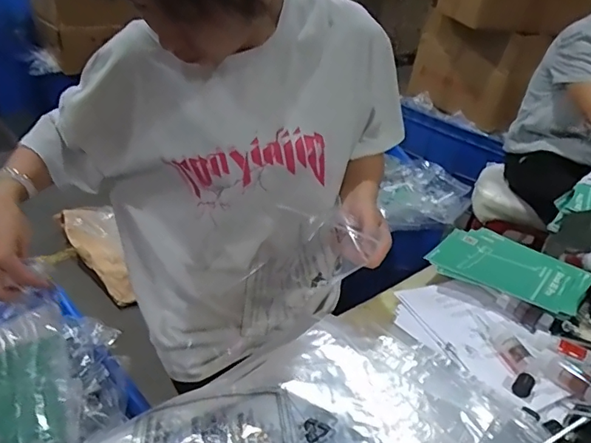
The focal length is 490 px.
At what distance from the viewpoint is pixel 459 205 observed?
1631 mm

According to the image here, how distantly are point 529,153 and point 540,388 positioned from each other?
1.123 m

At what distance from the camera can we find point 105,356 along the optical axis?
955 mm

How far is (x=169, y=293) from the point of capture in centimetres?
78.0

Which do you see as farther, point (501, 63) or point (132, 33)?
point (501, 63)

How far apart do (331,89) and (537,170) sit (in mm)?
1120

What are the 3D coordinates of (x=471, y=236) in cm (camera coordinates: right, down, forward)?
(28.6, 2.5, 80.6)

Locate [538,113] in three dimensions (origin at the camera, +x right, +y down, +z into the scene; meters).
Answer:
(0.732, -0.326, 1.504)

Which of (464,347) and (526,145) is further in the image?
(526,145)

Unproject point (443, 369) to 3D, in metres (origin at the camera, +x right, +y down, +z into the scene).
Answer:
(0.171, 0.172, 0.574)

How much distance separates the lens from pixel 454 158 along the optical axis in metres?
2.477

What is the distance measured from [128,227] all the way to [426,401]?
0.529 m

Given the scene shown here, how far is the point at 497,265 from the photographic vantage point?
2.441 ft

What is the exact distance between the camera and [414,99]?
2473mm

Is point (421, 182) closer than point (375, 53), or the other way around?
point (375, 53)

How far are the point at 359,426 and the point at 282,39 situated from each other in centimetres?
48.6

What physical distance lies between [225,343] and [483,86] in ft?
6.853

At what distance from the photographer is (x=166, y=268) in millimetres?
776

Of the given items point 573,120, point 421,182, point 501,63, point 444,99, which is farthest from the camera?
point 444,99

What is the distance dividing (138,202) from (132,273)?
135 millimetres

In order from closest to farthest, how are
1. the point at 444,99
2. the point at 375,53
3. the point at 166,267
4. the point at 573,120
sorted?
1. the point at 375,53
2. the point at 166,267
3. the point at 573,120
4. the point at 444,99

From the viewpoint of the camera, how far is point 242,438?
0.494 meters

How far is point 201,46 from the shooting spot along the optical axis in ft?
1.687
